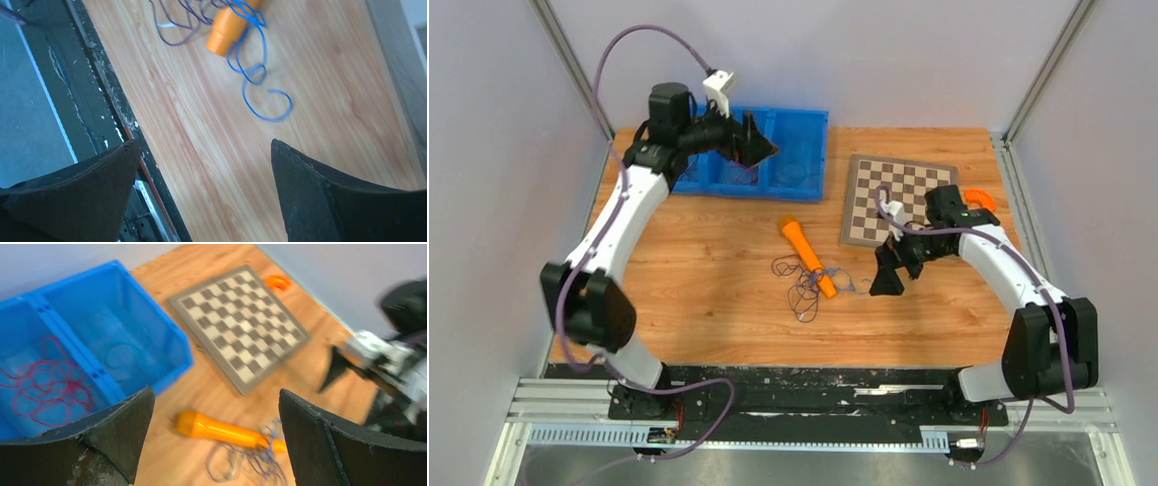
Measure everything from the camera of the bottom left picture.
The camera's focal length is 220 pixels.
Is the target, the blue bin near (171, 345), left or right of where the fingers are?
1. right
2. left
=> 2. left
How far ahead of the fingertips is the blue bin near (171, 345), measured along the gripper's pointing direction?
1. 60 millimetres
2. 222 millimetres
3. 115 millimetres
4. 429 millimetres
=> 2. 222 millimetres
